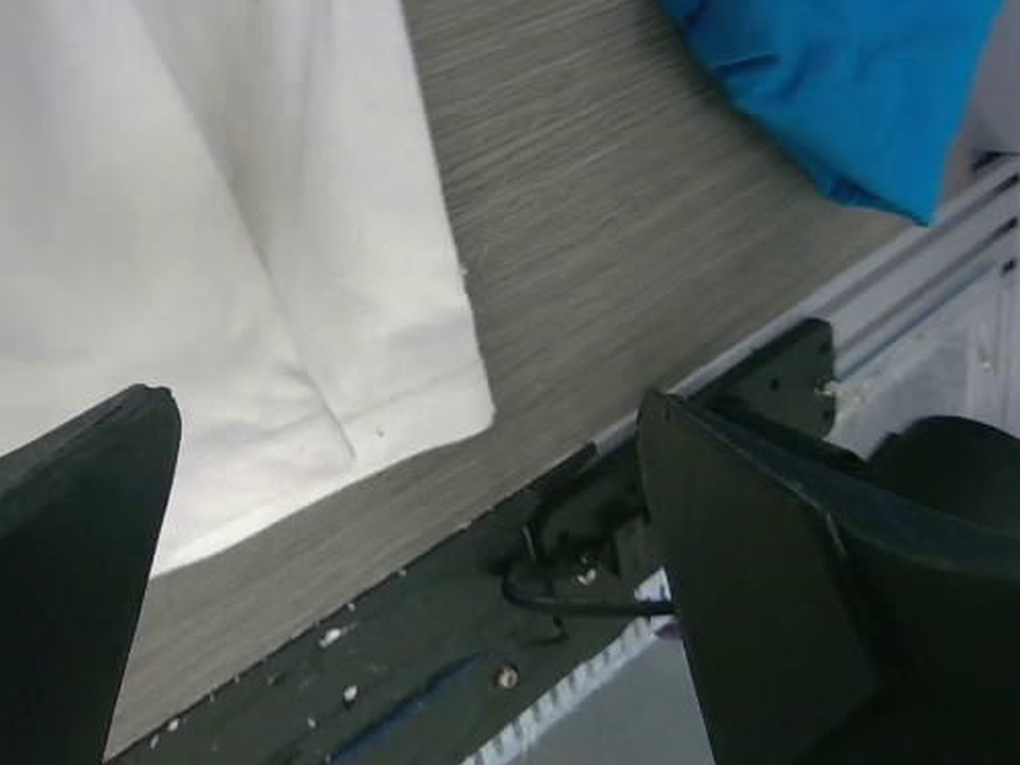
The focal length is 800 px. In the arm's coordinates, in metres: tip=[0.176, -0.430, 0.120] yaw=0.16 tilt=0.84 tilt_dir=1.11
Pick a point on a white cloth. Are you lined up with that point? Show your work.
White cloth: pixel (98, 125)
Going straight down, the gripper lands at: (214, 310)
Offset right in the image ≈ -0.028 m
Offset up in the image ≈ 0.052 m
Image right, in the arm's axes = (cos(yaw), sin(yaw)) = (cos(0.16), sin(0.16)) = (0.987, 0.159)
Image up, in the arm's axes = (-sin(yaw), cos(yaw)) = (-0.159, 0.987)
Move = offset right * image right + offset up * image up = -0.028 * (0.987, 0.159) + 0.052 * (-0.159, 0.987) = (-0.036, 0.047) m
Goal = tip + move = (0.176, -0.430) + (-0.036, 0.047) = (0.140, -0.383) m
Length of the move = sqrt((-0.036)^2 + 0.047^2) = 0.059 m
Lined up (within 0.02 m)? 0.059 >= 0.02, so no
